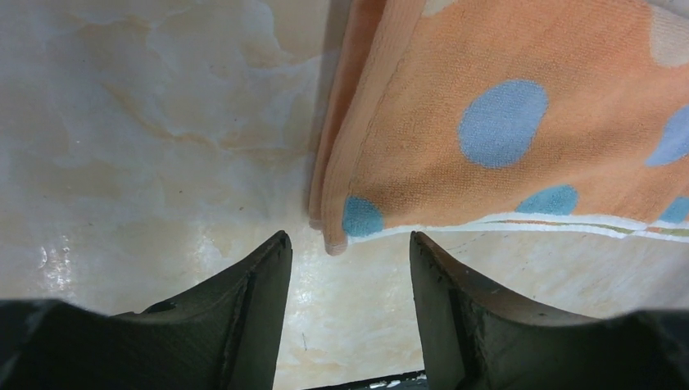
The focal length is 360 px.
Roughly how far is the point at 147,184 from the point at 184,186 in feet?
0.04

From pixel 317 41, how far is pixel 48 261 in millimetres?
135

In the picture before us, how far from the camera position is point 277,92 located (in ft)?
0.42

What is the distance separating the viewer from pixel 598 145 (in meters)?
0.19

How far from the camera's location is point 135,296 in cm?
16.2

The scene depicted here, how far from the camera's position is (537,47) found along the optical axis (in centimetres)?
15.0

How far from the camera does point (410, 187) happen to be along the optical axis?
0.556 ft

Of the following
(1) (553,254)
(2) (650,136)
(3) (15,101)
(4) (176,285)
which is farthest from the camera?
(1) (553,254)

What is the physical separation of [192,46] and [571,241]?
0.27m

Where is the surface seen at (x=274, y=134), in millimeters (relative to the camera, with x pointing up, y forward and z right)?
(23, 138, -27)

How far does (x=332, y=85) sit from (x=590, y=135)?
0.485 feet

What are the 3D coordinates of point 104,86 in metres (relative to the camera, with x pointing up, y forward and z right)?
(0.034, 0.111, -0.075)

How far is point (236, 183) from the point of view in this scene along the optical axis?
0.14 meters

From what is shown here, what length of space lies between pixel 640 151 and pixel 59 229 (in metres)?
0.30

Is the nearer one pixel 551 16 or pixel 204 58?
pixel 204 58

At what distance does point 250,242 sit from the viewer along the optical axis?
165 mm

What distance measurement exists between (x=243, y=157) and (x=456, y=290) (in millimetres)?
94

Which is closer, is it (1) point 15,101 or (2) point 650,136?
(1) point 15,101

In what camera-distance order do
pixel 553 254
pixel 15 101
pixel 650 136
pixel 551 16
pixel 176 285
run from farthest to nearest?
pixel 553 254 → pixel 650 136 → pixel 176 285 → pixel 551 16 → pixel 15 101

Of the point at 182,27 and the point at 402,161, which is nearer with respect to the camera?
the point at 182,27

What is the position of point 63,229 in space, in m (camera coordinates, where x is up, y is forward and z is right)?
(-0.013, 0.134, -0.106)

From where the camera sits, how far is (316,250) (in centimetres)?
18.0

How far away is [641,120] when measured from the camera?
194 millimetres
